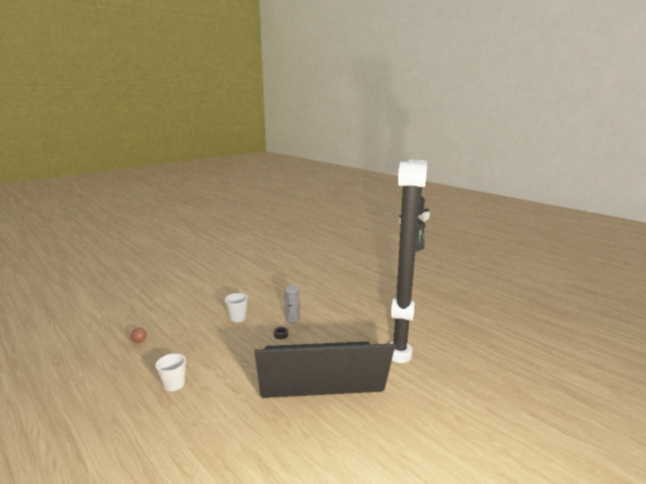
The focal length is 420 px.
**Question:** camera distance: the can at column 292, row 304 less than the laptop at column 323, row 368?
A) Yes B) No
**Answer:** B) No

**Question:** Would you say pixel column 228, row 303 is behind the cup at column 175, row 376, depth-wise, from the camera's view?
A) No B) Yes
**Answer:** B) Yes

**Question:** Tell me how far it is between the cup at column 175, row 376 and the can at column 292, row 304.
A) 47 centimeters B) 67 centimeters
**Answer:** A) 47 centimeters

